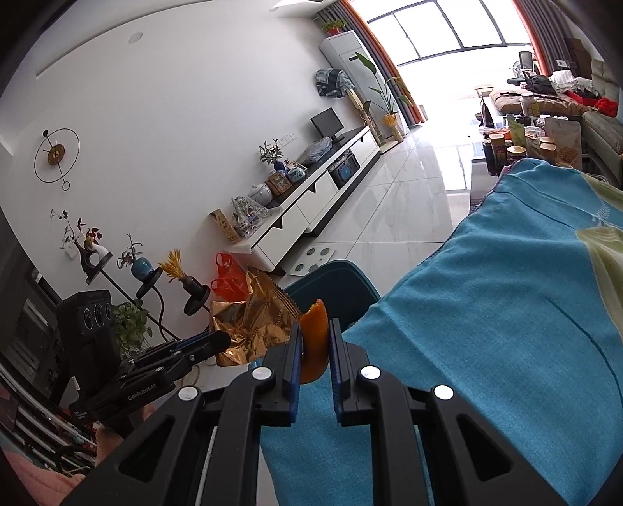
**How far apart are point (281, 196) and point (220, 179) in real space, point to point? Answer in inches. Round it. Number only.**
21

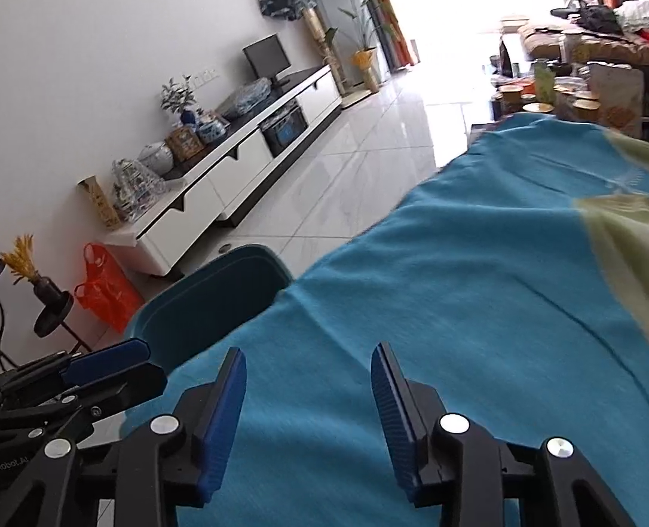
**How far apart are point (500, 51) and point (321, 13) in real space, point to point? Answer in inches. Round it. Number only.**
87

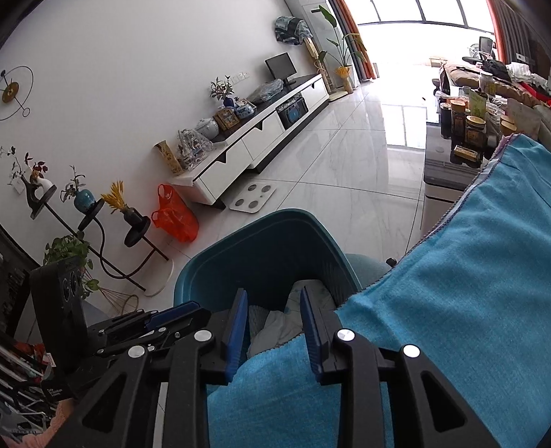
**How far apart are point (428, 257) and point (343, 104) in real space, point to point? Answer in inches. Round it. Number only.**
105

